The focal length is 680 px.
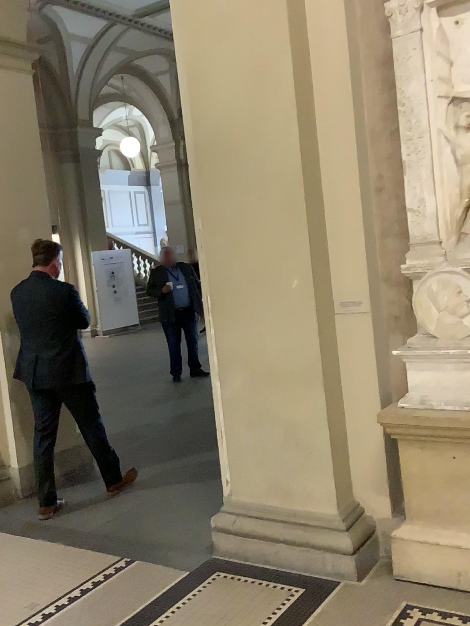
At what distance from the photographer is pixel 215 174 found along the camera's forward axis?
339 cm

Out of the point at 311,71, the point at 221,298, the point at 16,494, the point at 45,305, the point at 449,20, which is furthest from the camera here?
the point at 16,494

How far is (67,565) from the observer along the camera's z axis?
355 cm

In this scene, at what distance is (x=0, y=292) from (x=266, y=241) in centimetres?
233

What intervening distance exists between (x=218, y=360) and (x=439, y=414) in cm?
112

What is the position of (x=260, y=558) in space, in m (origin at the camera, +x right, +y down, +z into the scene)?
(0.12, 1.20, 3.37)

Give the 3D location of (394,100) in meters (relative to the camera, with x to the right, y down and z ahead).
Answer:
(0.74, -0.98, 3.14)

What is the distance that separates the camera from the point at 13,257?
16.0ft

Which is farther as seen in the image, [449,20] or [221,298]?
[221,298]

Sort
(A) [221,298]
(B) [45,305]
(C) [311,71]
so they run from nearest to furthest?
(C) [311,71] → (A) [221,298] → (B) [45,305]

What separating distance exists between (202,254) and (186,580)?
62.4 inches

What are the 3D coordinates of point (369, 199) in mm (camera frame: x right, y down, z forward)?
(639, -540, 3258)

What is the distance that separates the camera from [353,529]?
321 centimetres

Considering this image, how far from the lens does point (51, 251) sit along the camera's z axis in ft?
14.3

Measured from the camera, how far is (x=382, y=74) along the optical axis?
10.4 ft

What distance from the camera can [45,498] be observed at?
4409 mm

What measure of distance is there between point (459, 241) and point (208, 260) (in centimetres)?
121

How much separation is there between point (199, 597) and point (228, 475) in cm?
65

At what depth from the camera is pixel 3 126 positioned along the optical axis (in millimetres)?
4818

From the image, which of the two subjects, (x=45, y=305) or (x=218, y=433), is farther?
(x=45, y=305)

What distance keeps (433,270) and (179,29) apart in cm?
170

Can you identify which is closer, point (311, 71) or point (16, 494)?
point (311, 71)

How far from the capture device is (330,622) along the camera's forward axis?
2.76 m
